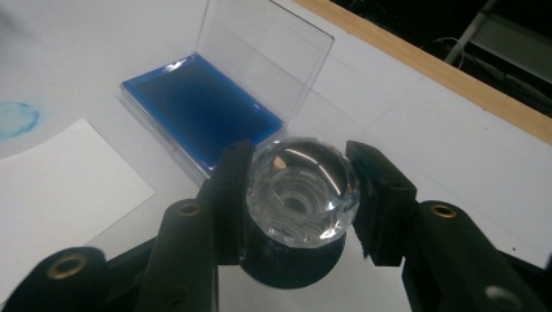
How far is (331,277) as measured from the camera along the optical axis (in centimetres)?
19.5

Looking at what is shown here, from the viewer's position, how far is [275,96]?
0.27 metres

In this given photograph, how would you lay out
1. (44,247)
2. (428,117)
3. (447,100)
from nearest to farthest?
(44,247) → (428,117) → (447,100)

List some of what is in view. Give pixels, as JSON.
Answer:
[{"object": "clear faceted knob", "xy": [300, 191]}]

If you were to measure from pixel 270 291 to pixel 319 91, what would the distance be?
21.4 cm

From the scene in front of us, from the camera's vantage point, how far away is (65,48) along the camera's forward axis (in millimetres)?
302

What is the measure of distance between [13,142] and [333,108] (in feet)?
0.94

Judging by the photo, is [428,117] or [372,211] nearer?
[372,211]

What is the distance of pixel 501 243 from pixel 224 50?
30.0 centimetres

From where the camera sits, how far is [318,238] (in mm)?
85

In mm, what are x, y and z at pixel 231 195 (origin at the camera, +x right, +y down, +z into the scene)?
(-12, 11, 78)

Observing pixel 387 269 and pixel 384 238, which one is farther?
pixel 387 269

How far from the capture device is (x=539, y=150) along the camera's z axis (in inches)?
11.87

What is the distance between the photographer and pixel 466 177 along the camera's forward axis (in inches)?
10.49

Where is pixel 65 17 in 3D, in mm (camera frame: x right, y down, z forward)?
(-249, -166, 334)

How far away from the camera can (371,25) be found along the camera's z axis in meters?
0.46

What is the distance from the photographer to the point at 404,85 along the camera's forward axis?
0.34 metres

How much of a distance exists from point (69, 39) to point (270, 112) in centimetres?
24.6
